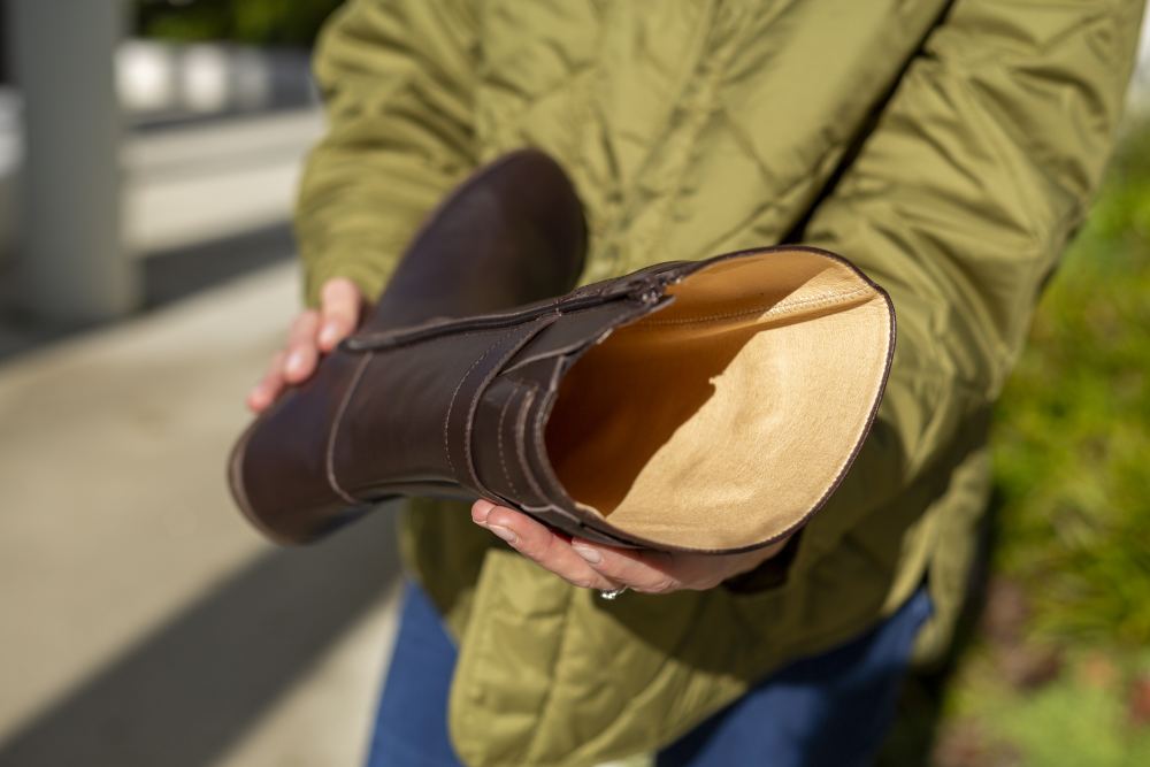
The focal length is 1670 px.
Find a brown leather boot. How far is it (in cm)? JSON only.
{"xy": [580, 382], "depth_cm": 64.8}
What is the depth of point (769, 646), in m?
0.735
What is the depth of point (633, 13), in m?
0.702
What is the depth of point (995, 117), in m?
0.658
